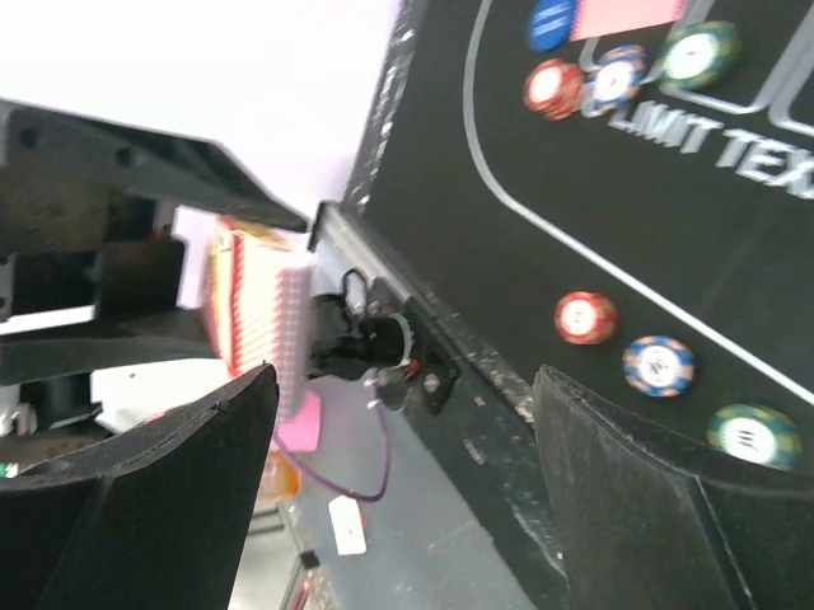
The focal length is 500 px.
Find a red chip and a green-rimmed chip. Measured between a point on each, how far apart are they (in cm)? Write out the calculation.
Red chip: at (586, 318), depth ≈ 37.5 cm
Green-rimmed chip: at (700, 54), depth ≈ 31.1 cm
Gap in the image plane ≈ 17.5 cm
Depth gap = 37.5 - 31.1 = 6.4 cm
Distance = √(gap in the image plane² + depth gap²) = √(17.5² + 6.4²) = 18.6 cm
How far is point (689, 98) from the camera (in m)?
0.331
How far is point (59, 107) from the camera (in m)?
0.567
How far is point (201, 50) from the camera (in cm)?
60.1
